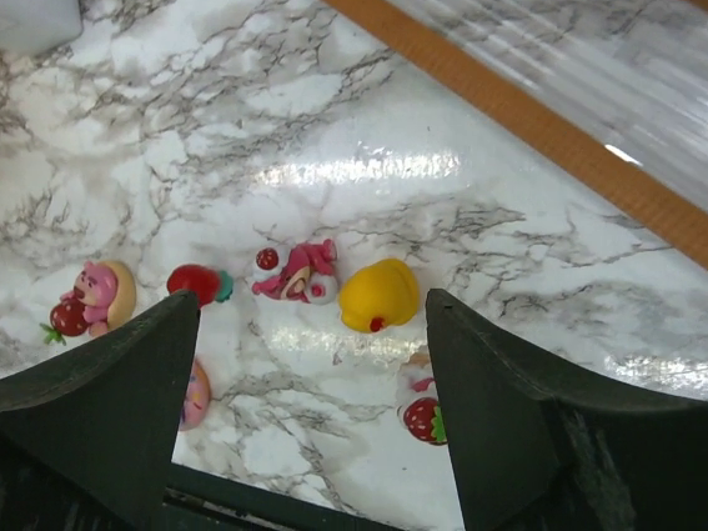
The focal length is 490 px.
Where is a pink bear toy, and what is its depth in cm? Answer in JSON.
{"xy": [300, 275], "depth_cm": 29.8}
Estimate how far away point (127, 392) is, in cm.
9.5
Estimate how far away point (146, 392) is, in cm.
10.5
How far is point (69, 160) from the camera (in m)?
0.45
